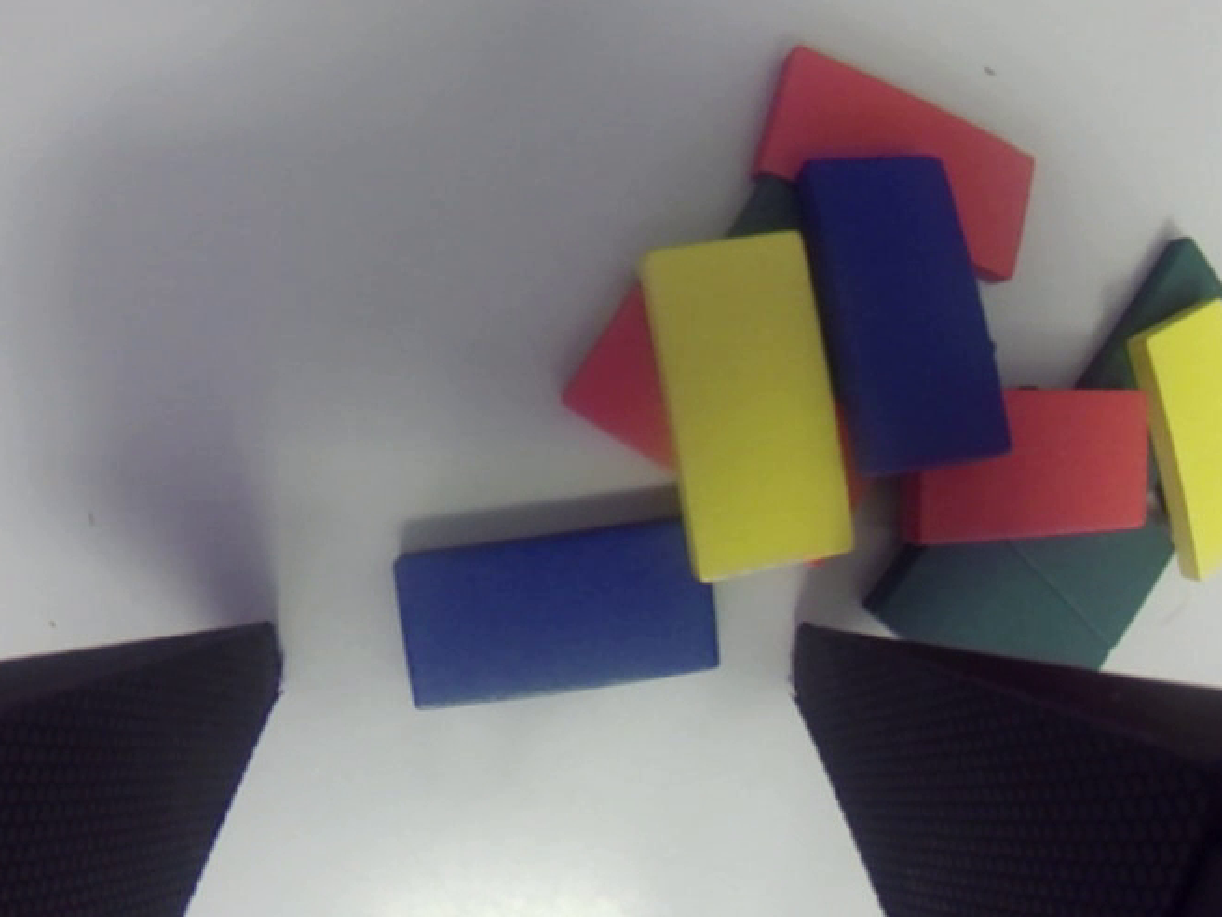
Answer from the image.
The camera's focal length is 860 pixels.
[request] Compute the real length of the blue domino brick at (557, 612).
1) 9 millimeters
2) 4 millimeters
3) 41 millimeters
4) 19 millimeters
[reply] 3) 41 millimeters
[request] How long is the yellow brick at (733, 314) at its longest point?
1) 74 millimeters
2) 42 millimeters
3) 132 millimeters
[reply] 2) 42 millimeters
